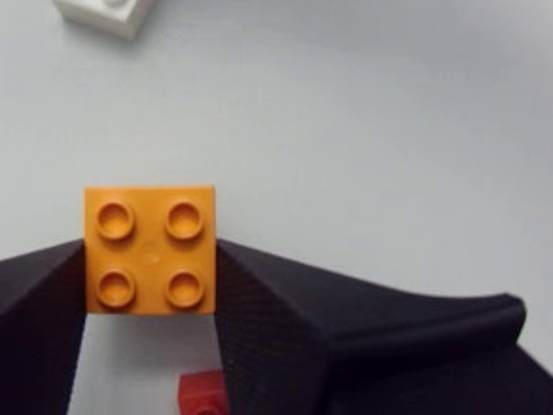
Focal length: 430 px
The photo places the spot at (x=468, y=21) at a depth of 6.4 inches.
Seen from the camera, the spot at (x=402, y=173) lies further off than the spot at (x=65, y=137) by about 0.9 inches.
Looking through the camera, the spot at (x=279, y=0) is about 5.8 inches away.
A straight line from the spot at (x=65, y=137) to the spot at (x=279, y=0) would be 3.7 inches long.
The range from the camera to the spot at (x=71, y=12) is 4.9 inches.
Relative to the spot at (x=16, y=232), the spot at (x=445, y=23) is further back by 1.3 inches.
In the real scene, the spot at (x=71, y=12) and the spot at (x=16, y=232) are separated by 3.2 inches, point to point.
